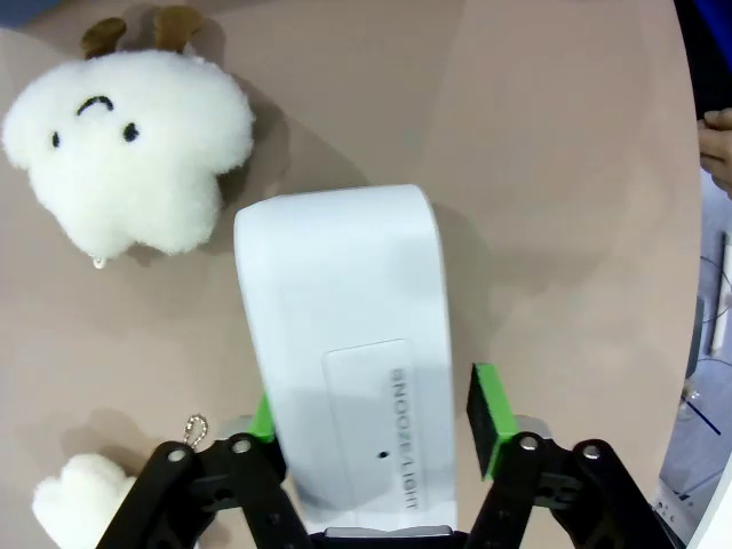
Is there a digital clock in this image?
yes
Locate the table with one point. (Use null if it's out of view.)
(549, 172)
